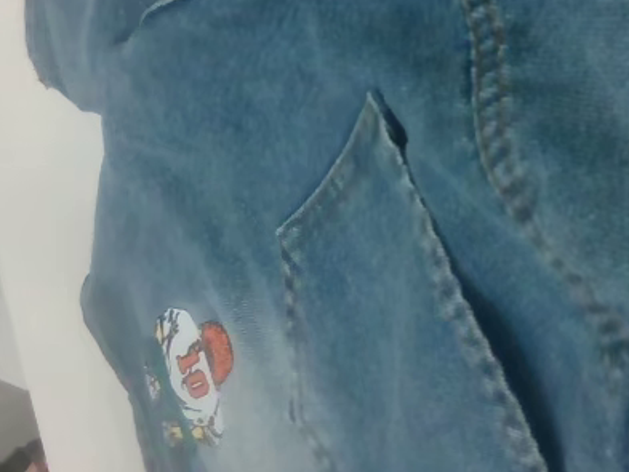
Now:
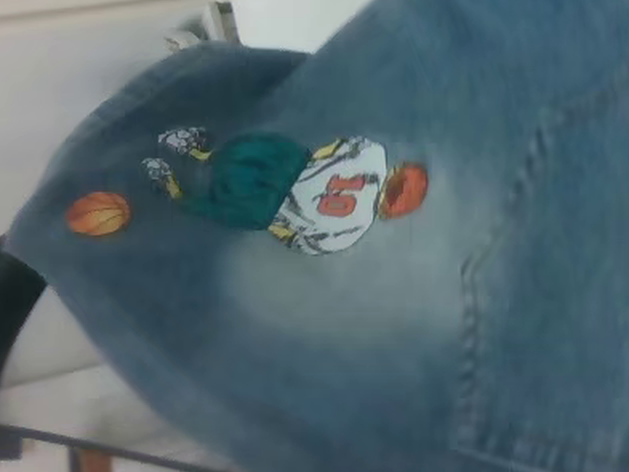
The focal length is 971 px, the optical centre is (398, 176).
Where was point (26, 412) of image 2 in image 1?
out of view
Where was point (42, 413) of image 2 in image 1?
out of view
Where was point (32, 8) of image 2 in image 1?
out of view
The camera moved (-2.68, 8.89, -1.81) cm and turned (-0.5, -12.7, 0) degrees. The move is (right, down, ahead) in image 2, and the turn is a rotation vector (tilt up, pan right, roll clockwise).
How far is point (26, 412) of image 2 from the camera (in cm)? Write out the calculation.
In image 1: out of view, so can't triangulate
Estimated depth ≈ 320.7 cm
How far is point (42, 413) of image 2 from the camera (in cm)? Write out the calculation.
In image 1: out of view, so can't triangulate
Estimated depth ≈ 321.4 cm
